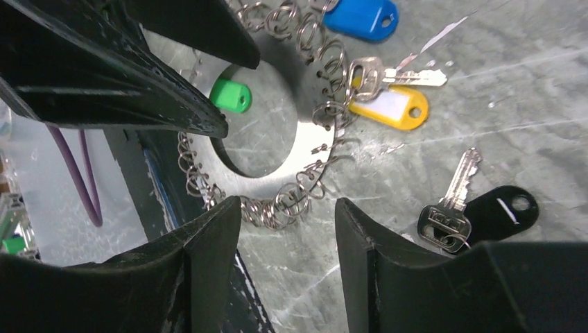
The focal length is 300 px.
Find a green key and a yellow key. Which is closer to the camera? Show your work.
Green key: at (231, 93), depth ≈ 23.4 cm
Yellow key: at (392, 109), depth ≈ 16.5 cm
Compare the depths: 16.5 < 23.4
Closer: yellow key
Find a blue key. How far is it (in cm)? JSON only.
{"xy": [364, 19], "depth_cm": 17.0}
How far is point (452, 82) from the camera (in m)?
0.151
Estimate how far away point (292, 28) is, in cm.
20.1
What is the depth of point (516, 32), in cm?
13.4
